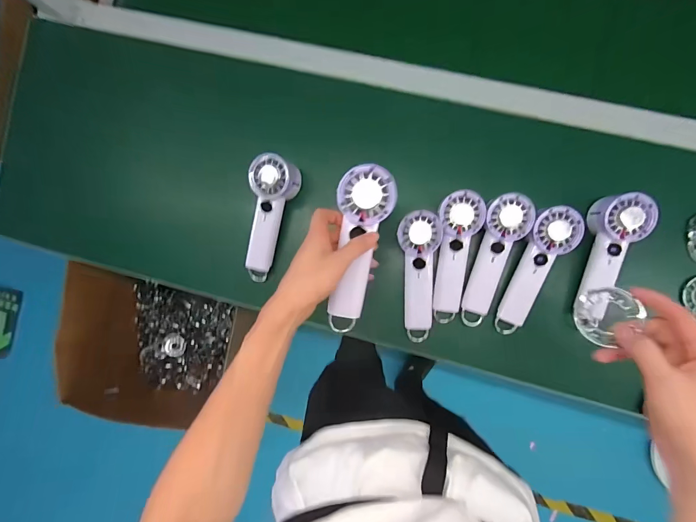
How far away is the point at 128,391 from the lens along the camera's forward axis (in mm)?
1196

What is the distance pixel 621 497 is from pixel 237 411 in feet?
1.93

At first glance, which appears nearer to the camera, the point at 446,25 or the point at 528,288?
the point at 528,288

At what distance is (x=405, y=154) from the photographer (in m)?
0.82

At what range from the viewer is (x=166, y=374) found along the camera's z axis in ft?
4.14

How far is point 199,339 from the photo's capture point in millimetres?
1271

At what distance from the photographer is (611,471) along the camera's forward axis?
0.54 m

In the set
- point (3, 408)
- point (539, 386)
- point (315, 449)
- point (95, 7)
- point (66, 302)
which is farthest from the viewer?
point (3, 408)

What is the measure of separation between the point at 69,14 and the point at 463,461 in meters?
0.93

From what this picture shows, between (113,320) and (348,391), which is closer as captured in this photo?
(348,391)

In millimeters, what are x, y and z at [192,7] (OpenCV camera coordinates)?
(-289, -470, 755)

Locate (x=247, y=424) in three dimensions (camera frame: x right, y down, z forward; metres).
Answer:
(-0.094, 0.156, 0.350)

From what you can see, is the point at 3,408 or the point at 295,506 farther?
the point at 3,408

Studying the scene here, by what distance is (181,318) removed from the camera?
126.3cm

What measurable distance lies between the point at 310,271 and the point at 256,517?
480mm

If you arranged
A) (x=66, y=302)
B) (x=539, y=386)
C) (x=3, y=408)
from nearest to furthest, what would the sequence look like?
(x=539, y=386)
(x=66, y=302)
(x=3, y=408)

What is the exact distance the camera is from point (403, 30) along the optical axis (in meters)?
0.77

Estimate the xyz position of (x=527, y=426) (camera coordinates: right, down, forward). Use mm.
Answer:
(323, 299, 642)

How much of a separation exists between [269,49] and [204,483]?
76.6cm

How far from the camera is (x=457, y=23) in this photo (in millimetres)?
743

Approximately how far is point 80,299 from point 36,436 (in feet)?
5.68

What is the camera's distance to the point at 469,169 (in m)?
0.77

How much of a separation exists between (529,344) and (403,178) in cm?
42.7
